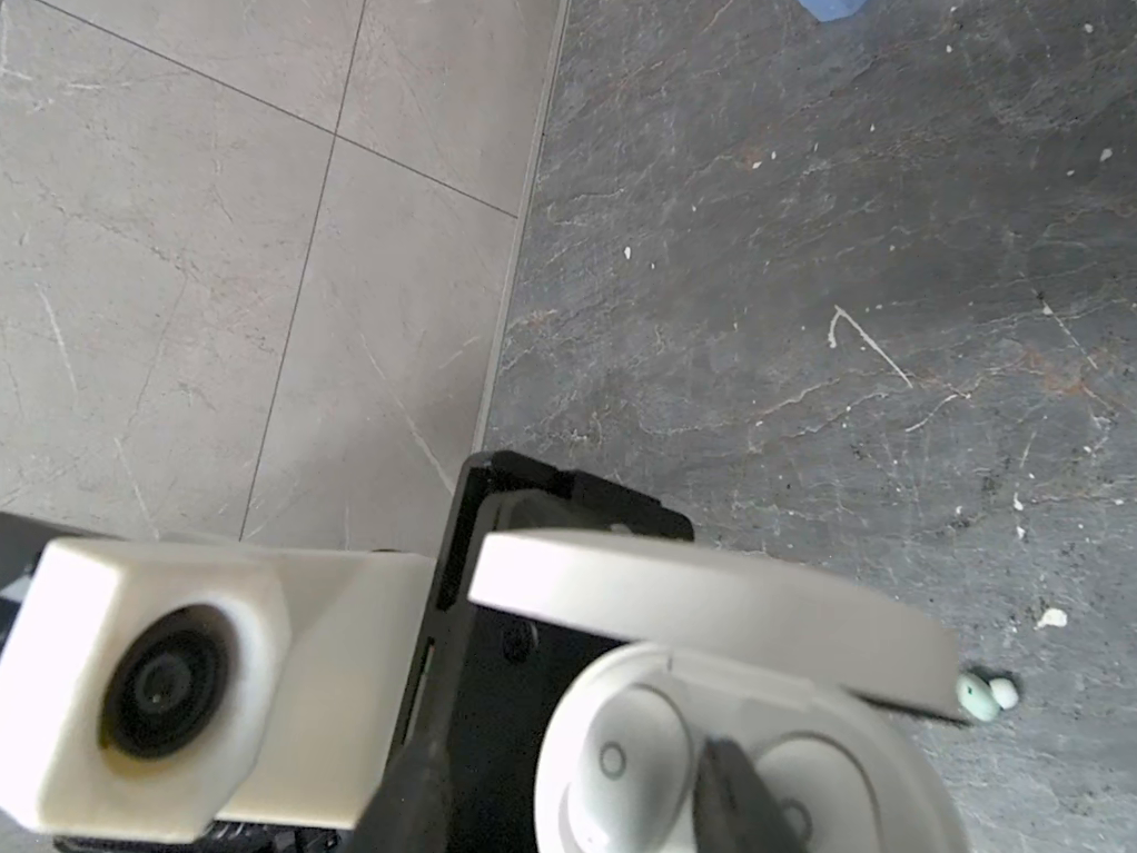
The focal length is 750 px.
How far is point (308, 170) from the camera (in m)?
0.68
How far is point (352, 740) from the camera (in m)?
0.14
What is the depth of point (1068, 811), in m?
0.34
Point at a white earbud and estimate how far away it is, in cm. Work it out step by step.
Location: (632, 760)
Opposite edges: (577, 761), (684, 798)
Span in the image = √((684 − 577)² + (798 − 761)²) = 113 px
Real span ≈ 1.4 cm
Depth = focal length × real span / span in the image = 750 × 1.4 / 113 = 9.3 cm
